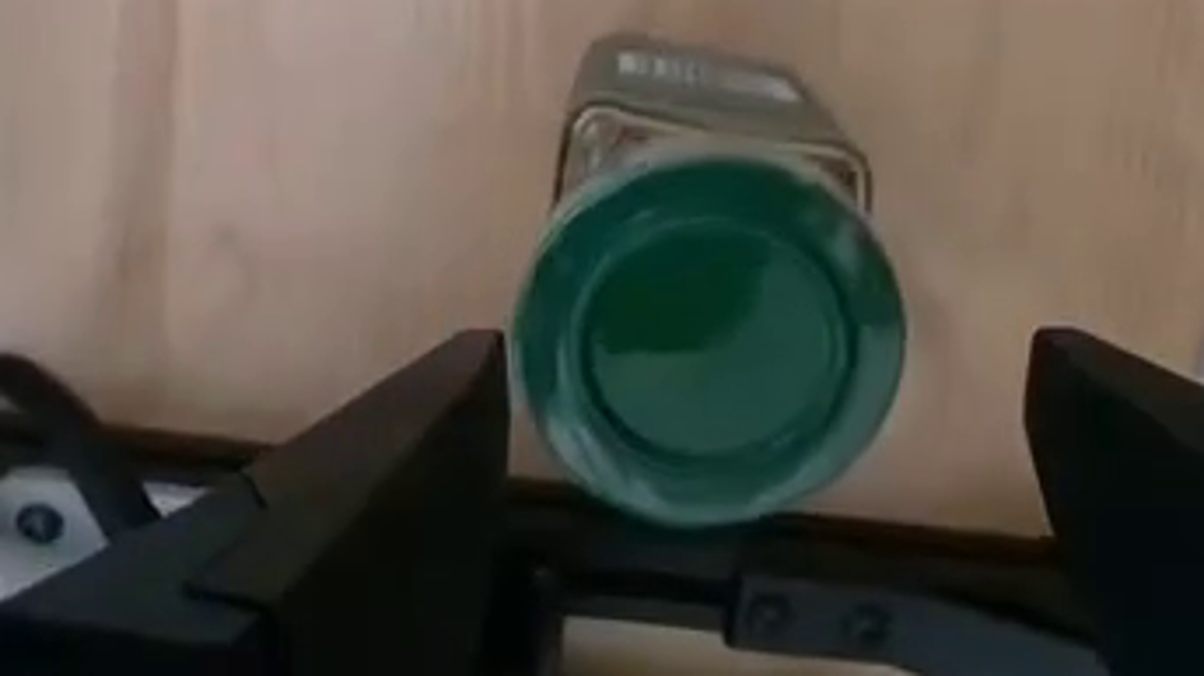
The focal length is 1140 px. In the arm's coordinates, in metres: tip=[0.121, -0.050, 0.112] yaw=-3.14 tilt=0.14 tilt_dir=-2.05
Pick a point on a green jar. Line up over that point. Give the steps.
Green jar: pixel (712, 330)
Going straight down, the gripper lands at: (742, 344)
Offset right in the image ≈ -0.004 m
Offset up in the image ≈ 0.001 m
Image right, in the arm's axes = (cos(yaw), sin(yaw)) = (cos(-3.14), sin(-3.14)) = (-1.000, -0.002)
Image up, in the arm's axes = (-sin(yaw), cos(yaw)) = (0.002, -1.000)
Move = offset right × image right + offset up × image up = -0.004 × (-1.000, -0.002) + 0.001 × (0.002, -1.000) = (0.004, -0.001) m
Target = tip + move = (0.121, -0.050) + (0.004, -0.001) = (0.125, -0.051) m
Distance to move = √(0.004² + (-0.001)²) = 0.004 m
Lined up to begin with (within 0.02 m)? 0.004 < 0.02, so yes
